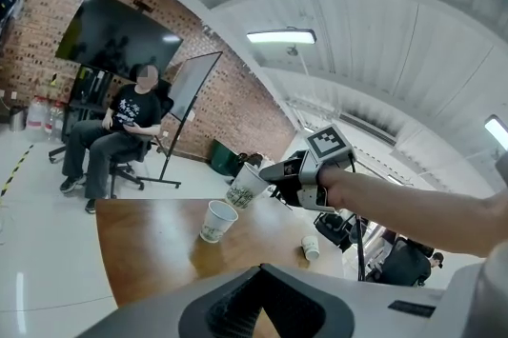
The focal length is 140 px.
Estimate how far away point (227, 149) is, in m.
2.943
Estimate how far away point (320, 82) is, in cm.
254.4
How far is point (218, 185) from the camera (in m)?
2.638
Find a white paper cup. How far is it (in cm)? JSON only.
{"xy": [218, 221], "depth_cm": 30.8}
